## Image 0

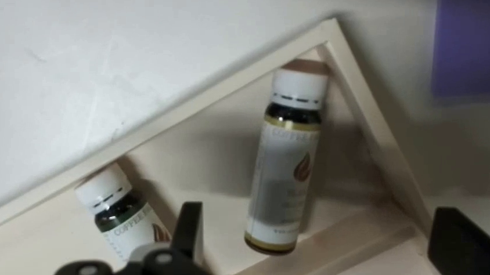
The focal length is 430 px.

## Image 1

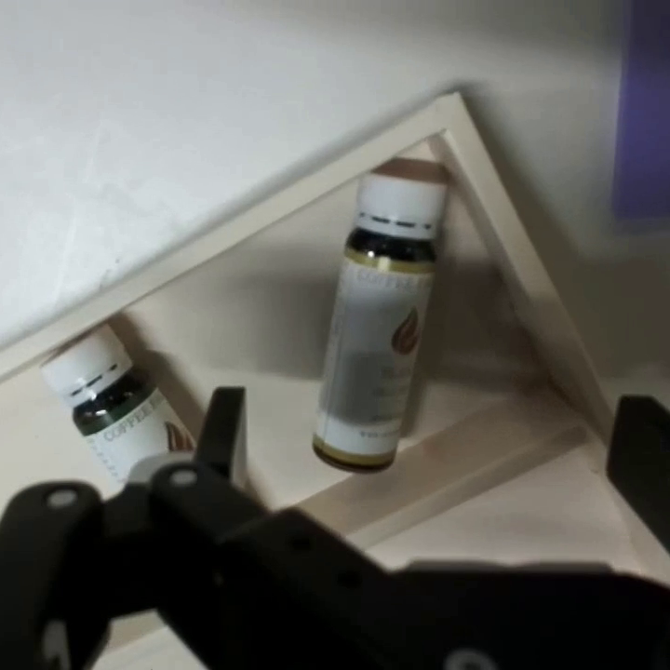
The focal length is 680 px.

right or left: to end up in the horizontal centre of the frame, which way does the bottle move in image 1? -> Right.
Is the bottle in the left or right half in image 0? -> Left.
